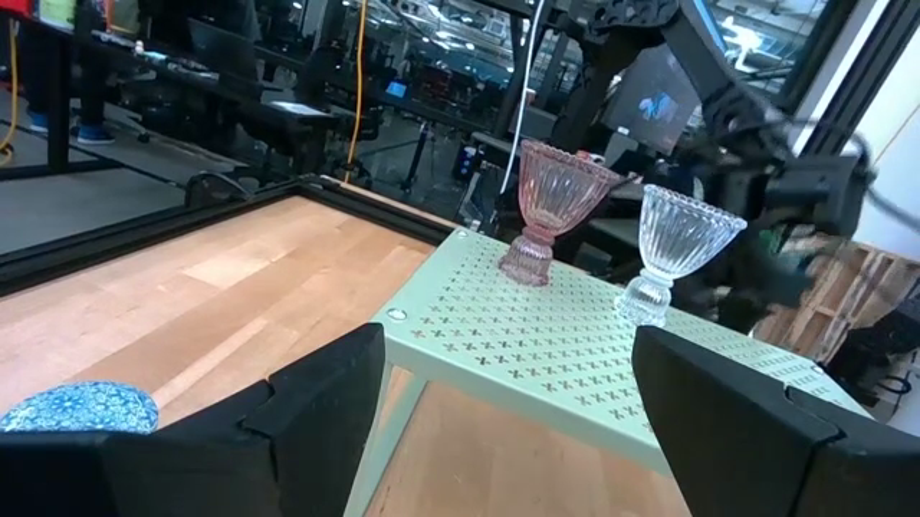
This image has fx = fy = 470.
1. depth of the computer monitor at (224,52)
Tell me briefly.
Somewhere near 206.8cm.
